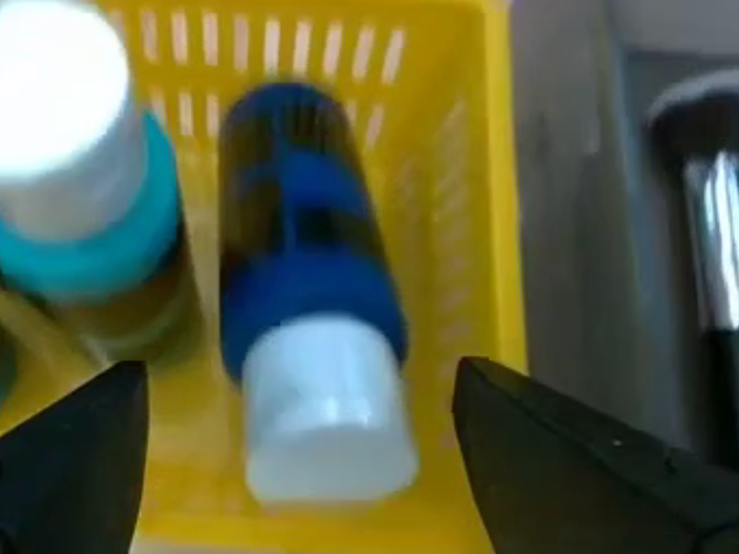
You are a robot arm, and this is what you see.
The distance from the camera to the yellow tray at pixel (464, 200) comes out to 5.9 inches.
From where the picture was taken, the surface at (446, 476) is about 5.0 inches away.
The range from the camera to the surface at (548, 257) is 7.5 inches.
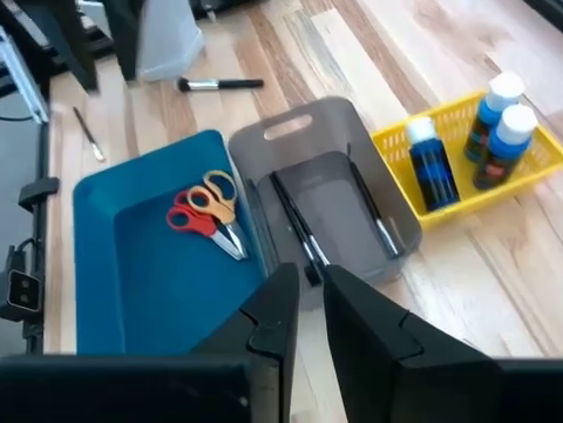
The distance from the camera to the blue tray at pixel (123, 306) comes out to 16.8 inches.
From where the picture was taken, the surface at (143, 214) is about 19.0 inches away.
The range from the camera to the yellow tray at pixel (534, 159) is 15.1 inches.
